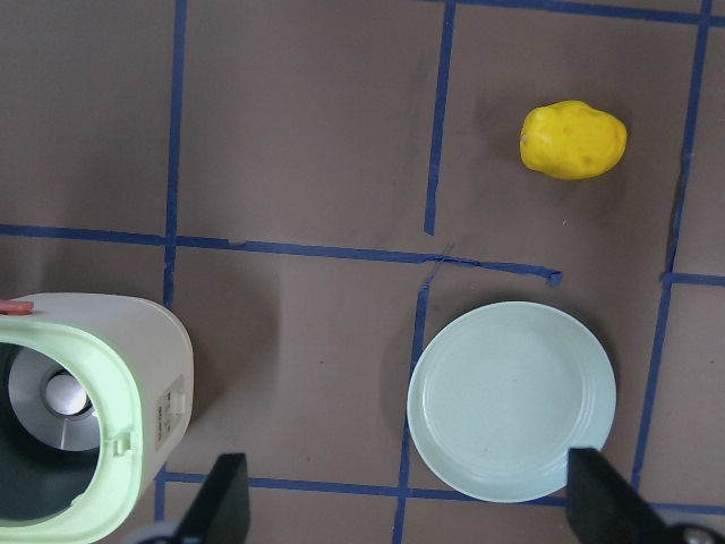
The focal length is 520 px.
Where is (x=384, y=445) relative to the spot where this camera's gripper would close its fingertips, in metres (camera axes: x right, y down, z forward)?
(0.005, 0.121, 0.375)

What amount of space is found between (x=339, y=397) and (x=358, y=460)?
0.070 m

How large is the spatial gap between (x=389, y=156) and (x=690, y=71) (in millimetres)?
296

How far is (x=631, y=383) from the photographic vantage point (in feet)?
1.737

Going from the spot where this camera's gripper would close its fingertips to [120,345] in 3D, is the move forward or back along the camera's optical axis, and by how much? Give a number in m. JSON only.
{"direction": "forward", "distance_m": 0.213}

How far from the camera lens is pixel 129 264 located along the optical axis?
508mm

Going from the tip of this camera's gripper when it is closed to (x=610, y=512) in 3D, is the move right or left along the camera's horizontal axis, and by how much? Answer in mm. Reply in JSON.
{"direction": "right", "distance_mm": 45}

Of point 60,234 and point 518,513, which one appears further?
point 518,513

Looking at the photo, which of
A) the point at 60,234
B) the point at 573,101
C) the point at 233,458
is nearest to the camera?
the point at 233,458

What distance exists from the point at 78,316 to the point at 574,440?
46.3cm

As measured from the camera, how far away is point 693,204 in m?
0.508

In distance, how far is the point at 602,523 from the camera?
125 millimetres

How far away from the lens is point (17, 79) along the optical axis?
1.586 feet

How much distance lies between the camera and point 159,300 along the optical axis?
1.681ft

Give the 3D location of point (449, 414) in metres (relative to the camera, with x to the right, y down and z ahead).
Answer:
(0.079, 0.145, 0.522)

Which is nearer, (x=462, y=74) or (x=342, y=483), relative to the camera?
(x=462, y=74)

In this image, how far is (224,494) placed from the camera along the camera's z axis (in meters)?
0.121

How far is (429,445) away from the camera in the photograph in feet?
1.697

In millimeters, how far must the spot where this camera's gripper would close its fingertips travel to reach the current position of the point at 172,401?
335

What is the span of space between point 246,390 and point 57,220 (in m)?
0.245

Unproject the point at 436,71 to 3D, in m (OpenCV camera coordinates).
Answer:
(0.063, -0.184, 0.489)

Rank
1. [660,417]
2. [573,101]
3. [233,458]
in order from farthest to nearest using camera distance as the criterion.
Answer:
[660,417] → [573,101] → [233,458]

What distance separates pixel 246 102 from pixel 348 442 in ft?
1.143

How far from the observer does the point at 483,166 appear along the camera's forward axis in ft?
1.642

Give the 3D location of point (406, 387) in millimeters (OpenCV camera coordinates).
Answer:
(37, 119, 527)

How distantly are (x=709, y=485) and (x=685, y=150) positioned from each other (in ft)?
1.143

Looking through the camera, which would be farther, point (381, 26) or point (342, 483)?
point (342, 483)
